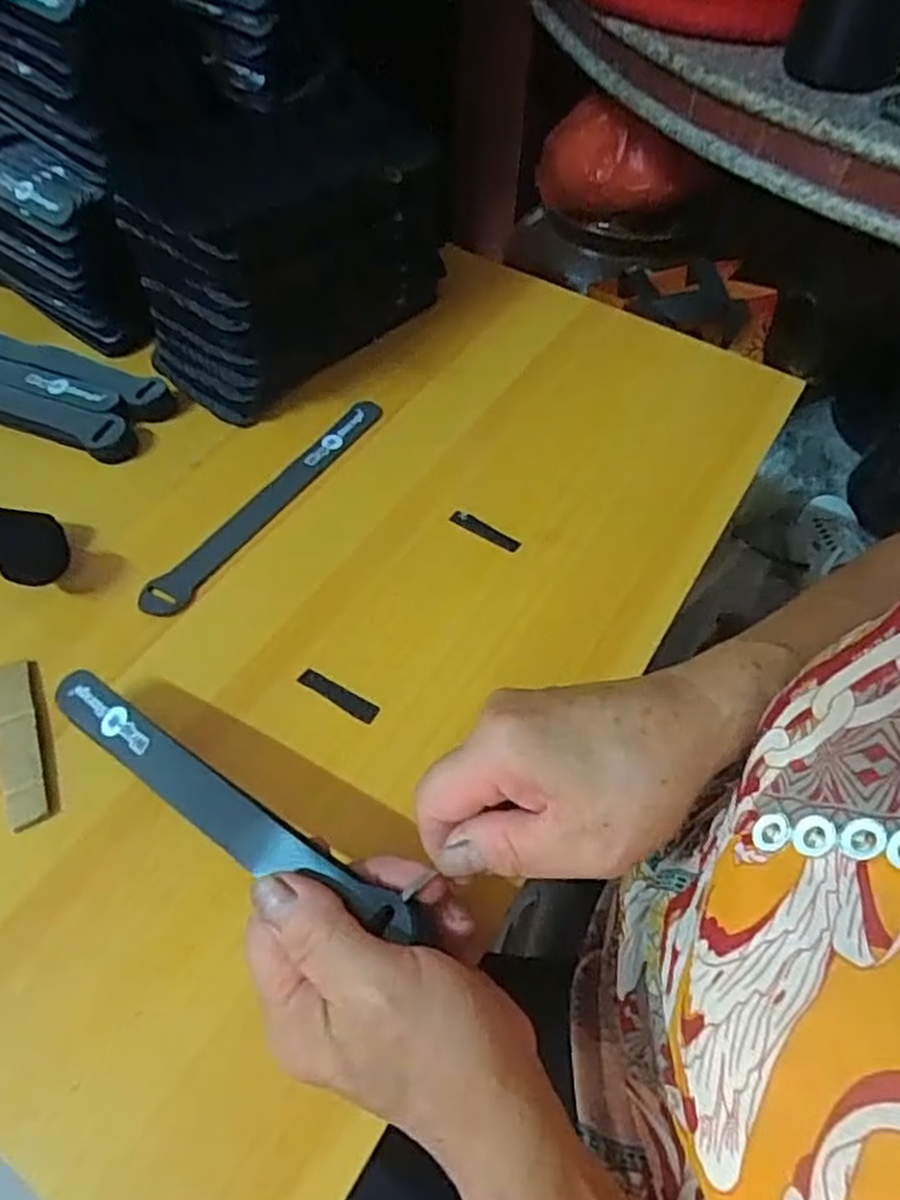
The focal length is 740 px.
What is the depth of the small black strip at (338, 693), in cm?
36.6
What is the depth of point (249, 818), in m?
0.281
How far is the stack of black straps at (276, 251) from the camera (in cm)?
47.1
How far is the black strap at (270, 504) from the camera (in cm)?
43.1
